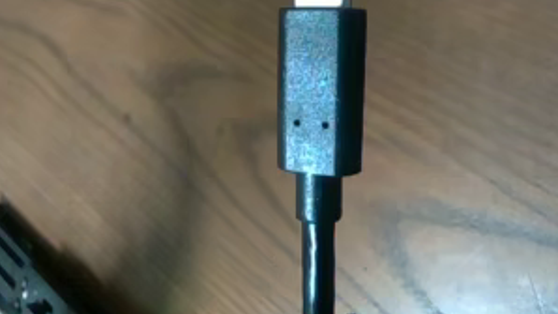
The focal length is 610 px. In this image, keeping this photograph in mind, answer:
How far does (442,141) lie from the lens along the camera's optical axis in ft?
1.005

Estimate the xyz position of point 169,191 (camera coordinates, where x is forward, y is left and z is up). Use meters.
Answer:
(0.423, 0.075, -0.024)

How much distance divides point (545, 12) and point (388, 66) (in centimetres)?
8.4

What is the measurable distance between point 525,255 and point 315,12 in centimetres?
22.7

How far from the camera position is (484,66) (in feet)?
0.972

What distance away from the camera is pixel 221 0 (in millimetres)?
408

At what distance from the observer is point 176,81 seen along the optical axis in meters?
0.428

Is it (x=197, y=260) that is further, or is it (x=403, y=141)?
(x=197, y=260)

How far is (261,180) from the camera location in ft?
1.231

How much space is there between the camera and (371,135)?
33.1 centimetres

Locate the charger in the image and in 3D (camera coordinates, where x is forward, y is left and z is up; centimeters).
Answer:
(324, 99), at (8.9, -0.7, 0.8)

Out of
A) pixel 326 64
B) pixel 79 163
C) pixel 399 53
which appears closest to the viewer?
pixel 326 64

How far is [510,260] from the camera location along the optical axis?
281 mm

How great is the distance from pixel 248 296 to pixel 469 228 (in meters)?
0.146

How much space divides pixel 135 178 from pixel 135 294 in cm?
8.3

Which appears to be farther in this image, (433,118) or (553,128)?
(433,118)

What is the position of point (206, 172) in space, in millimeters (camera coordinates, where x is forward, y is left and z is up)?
(403, 47, -10)

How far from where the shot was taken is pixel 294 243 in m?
0.355
